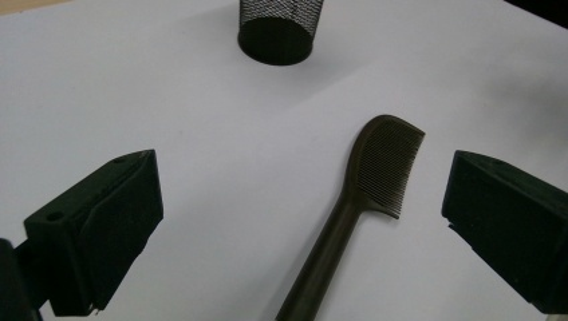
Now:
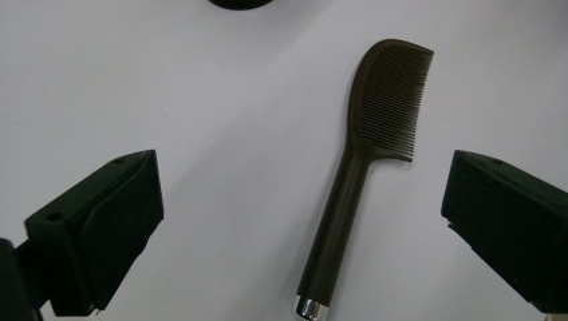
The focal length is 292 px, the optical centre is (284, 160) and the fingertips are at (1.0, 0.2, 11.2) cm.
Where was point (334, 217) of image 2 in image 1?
[324, 251]
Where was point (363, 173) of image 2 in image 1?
[355, 218]
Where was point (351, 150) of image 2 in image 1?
[347, 196]
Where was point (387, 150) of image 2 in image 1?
[378, 204]
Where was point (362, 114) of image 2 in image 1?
[360, 169]
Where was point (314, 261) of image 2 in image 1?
[298, 288]
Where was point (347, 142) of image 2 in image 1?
[344, 189]
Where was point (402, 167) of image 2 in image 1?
[389, 223]
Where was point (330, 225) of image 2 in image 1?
[318, 258]
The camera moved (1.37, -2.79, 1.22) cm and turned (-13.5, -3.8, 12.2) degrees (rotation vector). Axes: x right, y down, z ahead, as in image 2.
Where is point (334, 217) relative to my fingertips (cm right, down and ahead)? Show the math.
Same point in image 1: (324, 251)
Lens distortion: small
With the camera's turn undone = (324, 251) rotated by (13.5, 3.8, -12.2) degrees = (353, 169)
Shift in y = 169 - 217 = -48 px
Pixels from centre = 169 - 160 = 9 px
Depth = (focal length * move down - pixels from centre * move ahead) / shift = (292 * (-2.79) - 9 * 1.22) / (-48) = (-814.68 - 10.98) / (-48) = -825.66 / (-48) = 17.2 cm
Right of the camera = (x - centre x) * depth / focal length = (334 - 284) * 17.2 / 292 = 2.9 cm
Down from the camera = (y - centre y) * depth / focal length = (217 - 160) * 17.2 / 292 = 3.4 cm
From the fingertips = (right, down, depth) - fingertips = (2.9, 3.4, 17.2) - (1.0, 0.2, 11.2) = (1.9, 3.2, 6.0) cm
Between the fingers? no
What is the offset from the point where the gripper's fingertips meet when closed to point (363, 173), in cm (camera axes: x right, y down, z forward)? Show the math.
Same point in image 1: (355, 218)
Lens distortion: small
With the camera's turn undone = (355, 218) rotated by (13.5, 3.8, -12.2) degrees = (378, 131)
Shift in y = 131 - 173 = -42 px
Pixels from centre = 131 - 160 = -29 px
Depth = (focal length * move down - pixels from centre * move ahead) / shift = (292 * (-2.79) - (-29) * 1.22) / (-42) = (-814.68 - (-35.38)) / (-42) = -779.3 / (-42) = 18.6 cm
Right of the camera = (x - centre x) * depth / focal length = (363 - 284) * 18.6 / 292 = 5.0 cm
Down from the camera = (y - centre y) * depth / focal length = (173 - 160) * 18.6 / 292 = 0.8 cm
From the fingertips = (right, down, depth) - fingertips = (5.0, 0.8, 18.6) - (1.0, 0.2, 11.2) = (4.0, 0.6, 7.4) cm
Between the fingers? no
